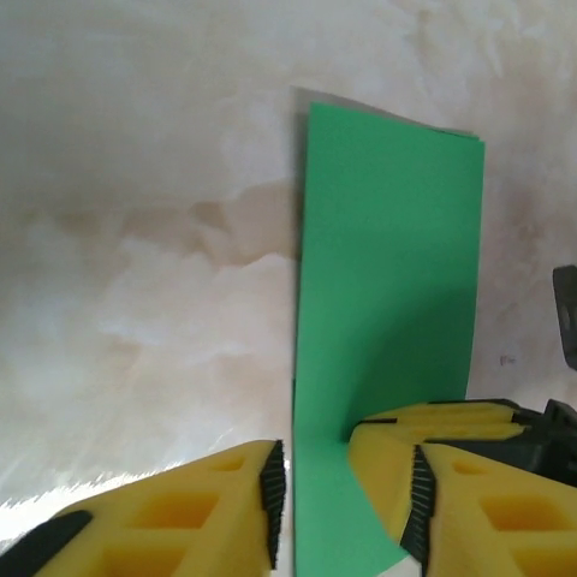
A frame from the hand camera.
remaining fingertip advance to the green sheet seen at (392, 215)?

~11.6 centimeters

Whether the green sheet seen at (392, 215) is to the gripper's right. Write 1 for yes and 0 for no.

1

